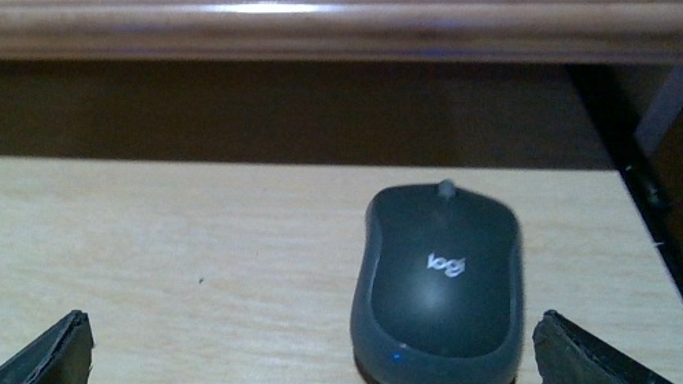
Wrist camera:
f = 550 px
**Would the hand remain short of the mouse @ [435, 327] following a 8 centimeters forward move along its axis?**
nope

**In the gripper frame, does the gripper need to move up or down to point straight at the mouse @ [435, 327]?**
To aim directly at the mouse @ [435, 327], the end effector must shift, in its own frame, down.

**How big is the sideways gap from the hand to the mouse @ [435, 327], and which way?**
The left/right displacement of the mouse @ [435, 327] relative to the tool tip is 0.045 meters right.

